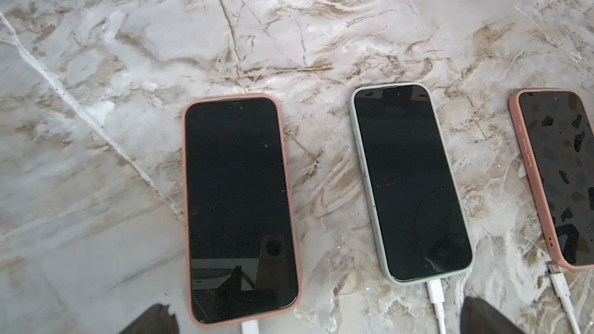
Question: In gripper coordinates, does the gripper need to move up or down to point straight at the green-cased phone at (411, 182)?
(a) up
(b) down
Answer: b

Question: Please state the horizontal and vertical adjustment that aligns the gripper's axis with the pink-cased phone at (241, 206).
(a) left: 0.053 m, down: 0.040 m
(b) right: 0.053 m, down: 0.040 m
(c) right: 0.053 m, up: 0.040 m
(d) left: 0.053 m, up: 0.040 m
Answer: a

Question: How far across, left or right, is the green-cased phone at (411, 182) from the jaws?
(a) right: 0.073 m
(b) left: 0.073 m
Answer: a

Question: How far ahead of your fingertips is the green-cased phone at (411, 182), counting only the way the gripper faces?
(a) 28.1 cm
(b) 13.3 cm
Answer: b

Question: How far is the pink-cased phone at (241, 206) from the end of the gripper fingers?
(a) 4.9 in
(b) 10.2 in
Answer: a

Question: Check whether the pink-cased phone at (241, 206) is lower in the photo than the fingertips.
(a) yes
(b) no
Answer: b

